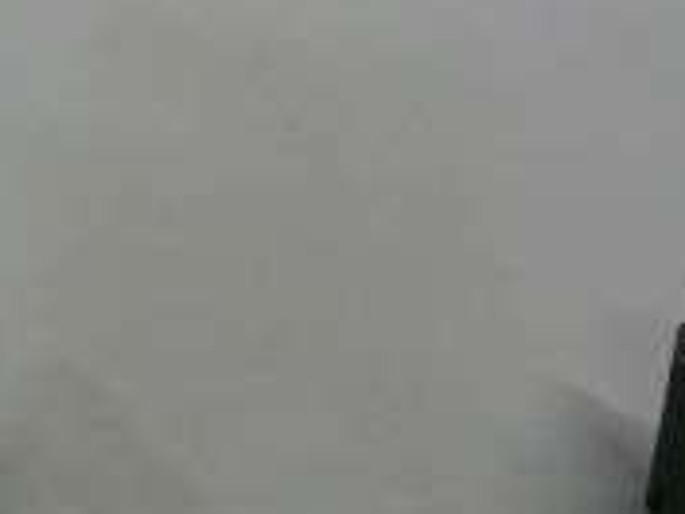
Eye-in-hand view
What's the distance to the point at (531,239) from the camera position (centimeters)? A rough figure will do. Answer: 13 cm
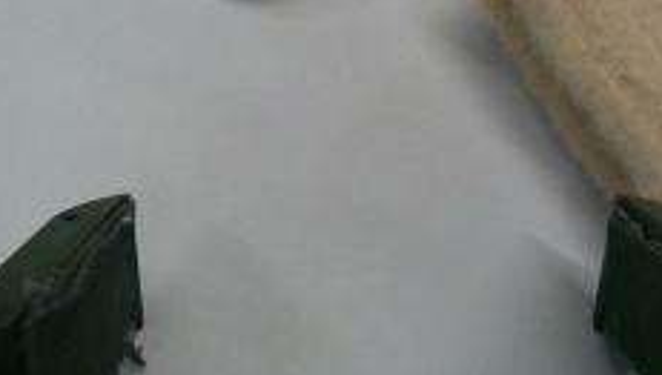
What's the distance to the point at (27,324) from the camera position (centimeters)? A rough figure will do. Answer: 6 cm
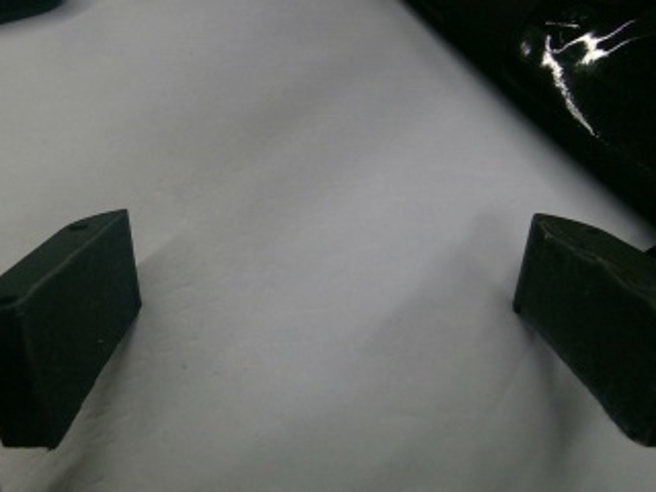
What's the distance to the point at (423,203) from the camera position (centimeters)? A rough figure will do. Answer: 12 cm
